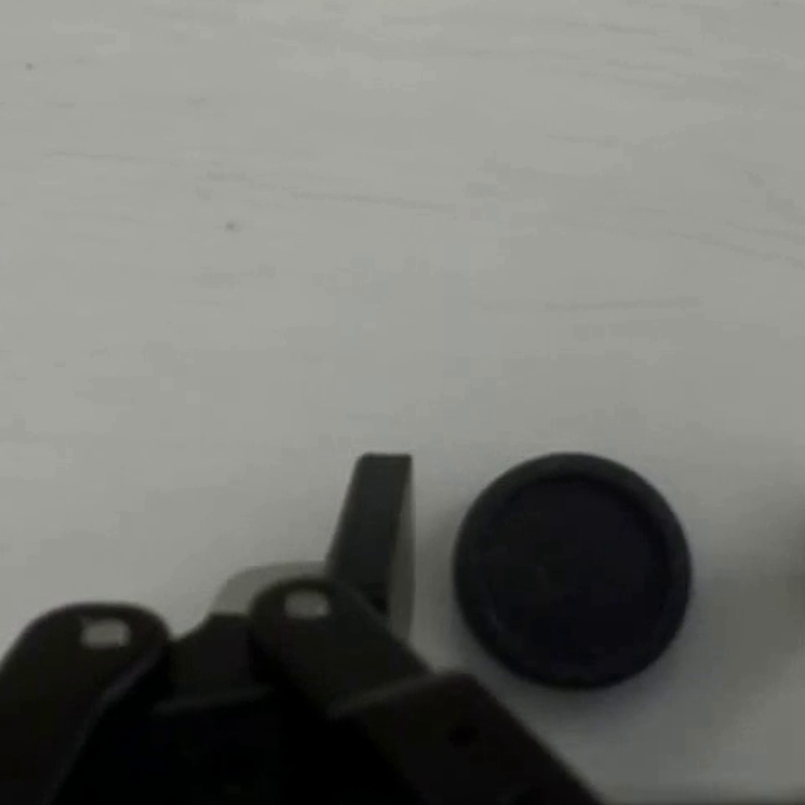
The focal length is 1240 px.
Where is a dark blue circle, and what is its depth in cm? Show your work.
Pixel: (571, 570)
Edge pixels: (452, 571), (691, 571)
Size in pixels = 691 - 452 = 239 px
Real size ≈ 3.1 cm
Depth = focal length · real size / size in pixels = 1240 · 3.1 / 239 = 16.1 cm
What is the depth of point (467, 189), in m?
0.182
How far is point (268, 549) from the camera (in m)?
0.169
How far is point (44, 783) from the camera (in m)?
0.095
